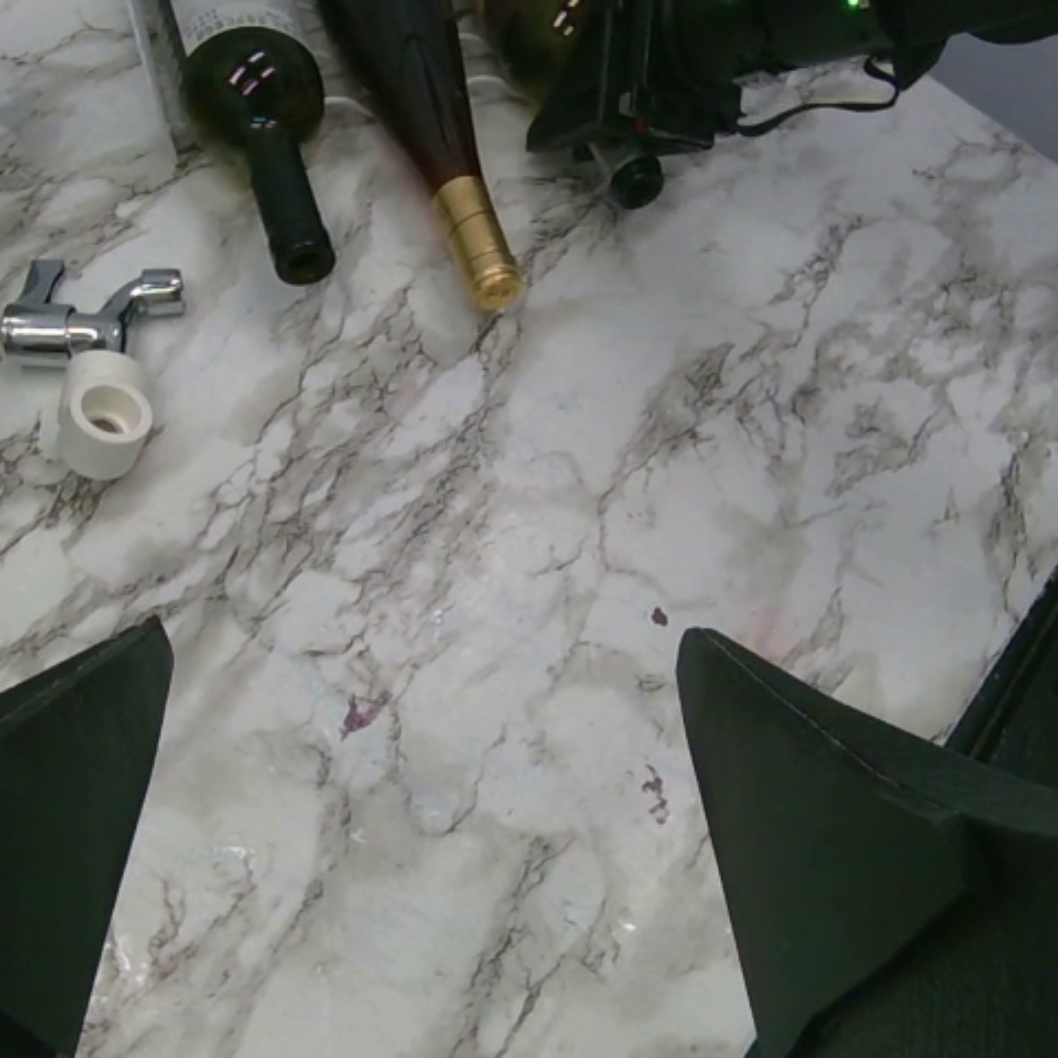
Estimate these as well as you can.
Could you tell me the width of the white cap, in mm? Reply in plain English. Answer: To grasp the white cap, the gripper must open about 36 mm.
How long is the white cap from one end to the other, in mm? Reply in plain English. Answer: Judging from the image, the white cap is about 56 mm long.
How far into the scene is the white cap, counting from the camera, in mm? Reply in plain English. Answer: The camera is separated from the white cap by 372 mm.
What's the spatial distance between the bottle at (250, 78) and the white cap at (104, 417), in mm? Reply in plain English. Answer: The vector from the bottle at (250, 78) to the white cap at (104, 417) has a length of 186 mm.
